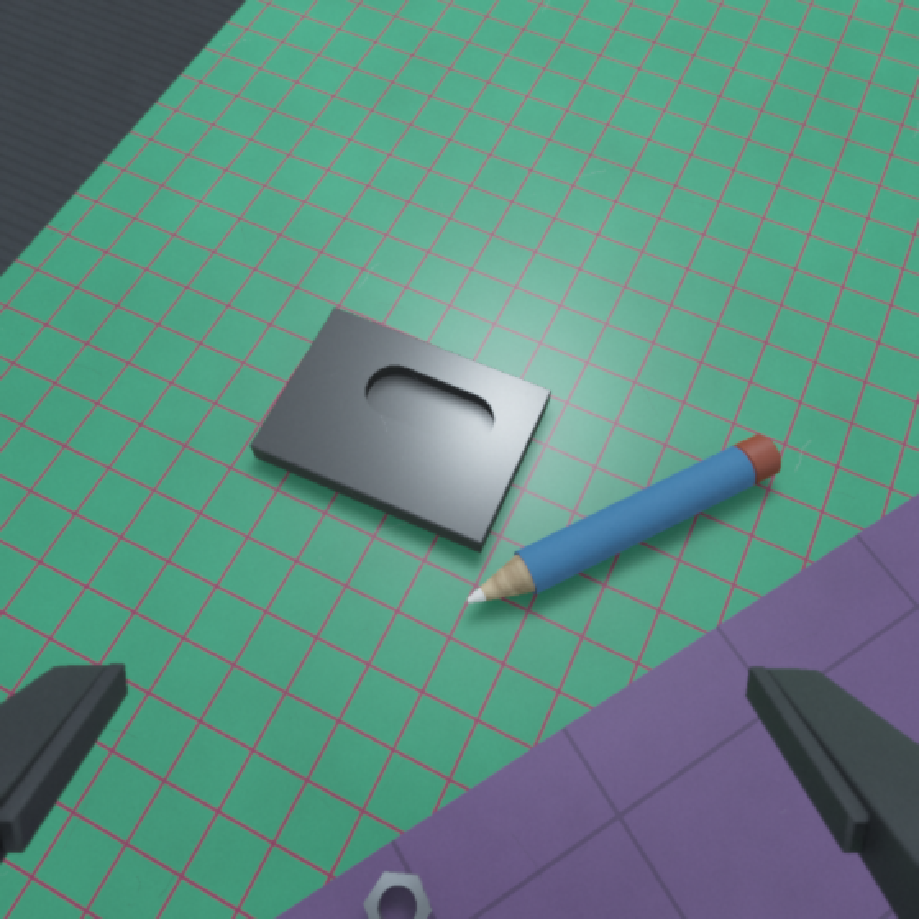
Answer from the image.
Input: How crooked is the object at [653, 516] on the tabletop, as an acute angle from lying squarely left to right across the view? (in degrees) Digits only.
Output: 27
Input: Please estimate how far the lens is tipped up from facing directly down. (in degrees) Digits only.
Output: 24
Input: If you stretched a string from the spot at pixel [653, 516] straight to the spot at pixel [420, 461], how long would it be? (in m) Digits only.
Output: 0.078
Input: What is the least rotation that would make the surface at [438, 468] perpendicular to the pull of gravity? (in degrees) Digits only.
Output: 0
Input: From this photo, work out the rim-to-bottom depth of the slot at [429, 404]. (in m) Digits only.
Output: 0.007
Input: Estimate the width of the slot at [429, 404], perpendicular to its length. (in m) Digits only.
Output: 0.021
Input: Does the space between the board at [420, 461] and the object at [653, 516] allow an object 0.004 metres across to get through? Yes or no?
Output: yes
